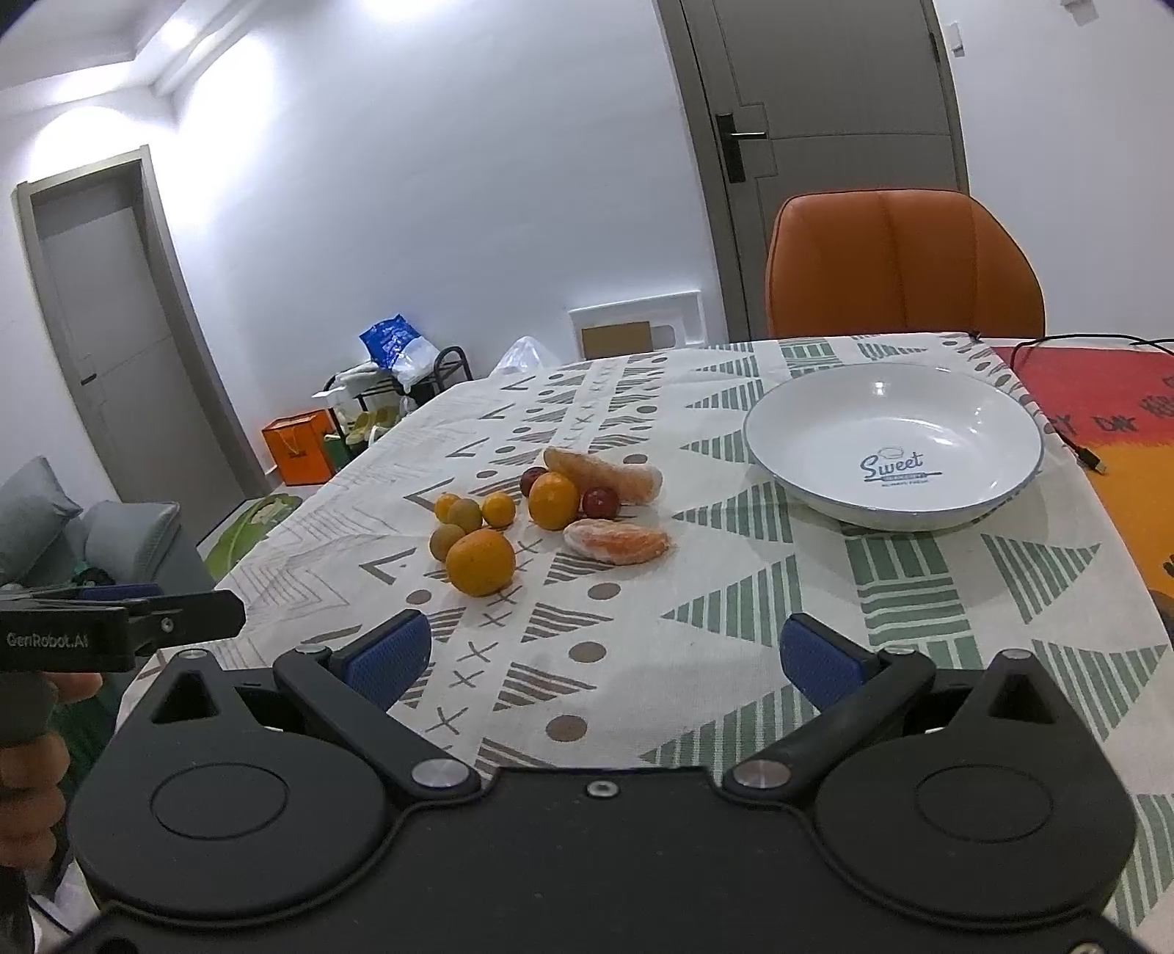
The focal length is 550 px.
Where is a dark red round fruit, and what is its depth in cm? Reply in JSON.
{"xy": [601, 501], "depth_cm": 36.0}
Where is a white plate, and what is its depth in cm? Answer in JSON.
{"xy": [882, 445], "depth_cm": 35.8}
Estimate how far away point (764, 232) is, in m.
1.57
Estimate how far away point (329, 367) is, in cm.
226.2
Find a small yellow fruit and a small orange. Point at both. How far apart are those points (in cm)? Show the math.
Small yellow fruit: pixel (499, 508), depth ≈ 38.6 cm
Small orange: pixel (552, 498), depth ≈ 36.1 cm
Offset in the image plane ≈ 4.1 cm
Depth offset = 38.6 - 36.1 = 2.5 cm
Total distance = √(offset in the image plane² + depth offset²) = √(4.1² + 2.5²) = 4.8 cm
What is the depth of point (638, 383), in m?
0.56
